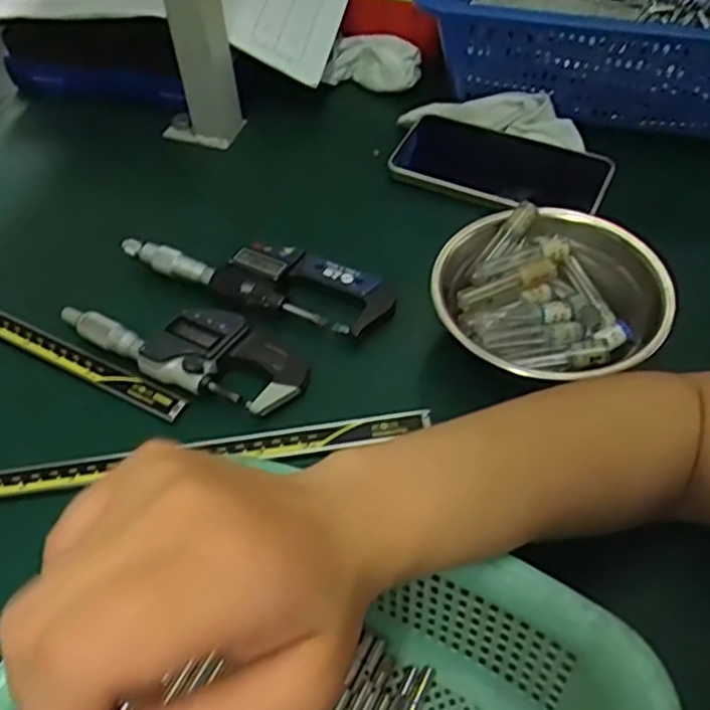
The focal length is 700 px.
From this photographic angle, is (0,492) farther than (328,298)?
No

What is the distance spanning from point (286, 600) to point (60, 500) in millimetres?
267

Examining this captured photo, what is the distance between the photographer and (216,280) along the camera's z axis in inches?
17.84

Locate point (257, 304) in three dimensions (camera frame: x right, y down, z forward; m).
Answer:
(-0.061, -0.032, 0.441)

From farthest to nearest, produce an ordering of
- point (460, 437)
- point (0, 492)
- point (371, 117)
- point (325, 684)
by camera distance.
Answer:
point (371, 117) > point (0, 492) > point (460, 437) > point (325, 684)

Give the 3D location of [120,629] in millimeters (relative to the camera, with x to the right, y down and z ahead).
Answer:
(-48, 56, 143)

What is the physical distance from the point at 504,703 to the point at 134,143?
525 mm

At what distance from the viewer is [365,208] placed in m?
0.575

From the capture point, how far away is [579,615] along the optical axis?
0.243 metres

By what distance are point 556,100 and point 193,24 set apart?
27.7 cm

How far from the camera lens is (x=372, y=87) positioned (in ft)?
2.029

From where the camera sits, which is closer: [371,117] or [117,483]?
[117,483]

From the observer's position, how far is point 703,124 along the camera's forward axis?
1.738ft

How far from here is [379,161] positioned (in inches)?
21.72

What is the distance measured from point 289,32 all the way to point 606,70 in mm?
250

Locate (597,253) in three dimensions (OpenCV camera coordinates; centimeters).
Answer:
(14.9, -6.2, 43.1)

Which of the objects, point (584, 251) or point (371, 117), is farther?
point (371, 117)

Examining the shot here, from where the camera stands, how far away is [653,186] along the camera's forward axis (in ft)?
2.021

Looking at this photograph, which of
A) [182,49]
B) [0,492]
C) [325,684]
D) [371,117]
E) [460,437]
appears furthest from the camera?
[371,117]

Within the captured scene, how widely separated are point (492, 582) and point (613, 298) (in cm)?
24.1

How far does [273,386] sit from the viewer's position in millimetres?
398

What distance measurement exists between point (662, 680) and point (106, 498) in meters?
0.184

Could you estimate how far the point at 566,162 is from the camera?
0.542m
